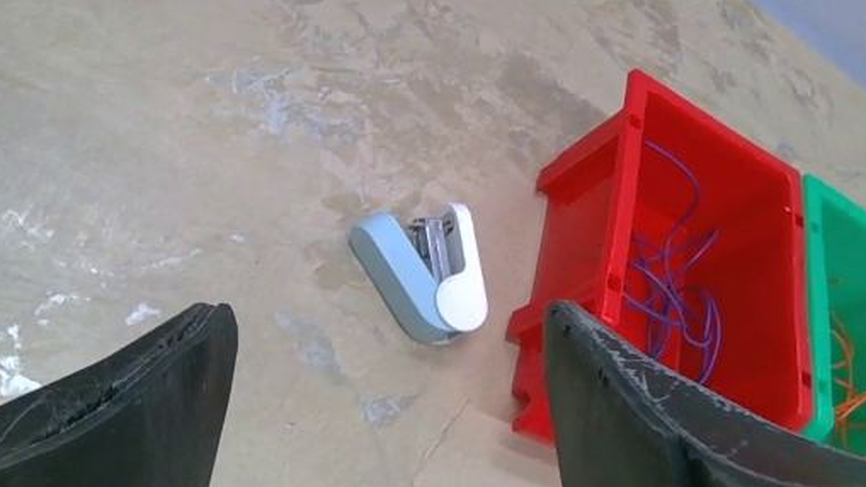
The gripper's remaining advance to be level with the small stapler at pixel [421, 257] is 0.121 meters.
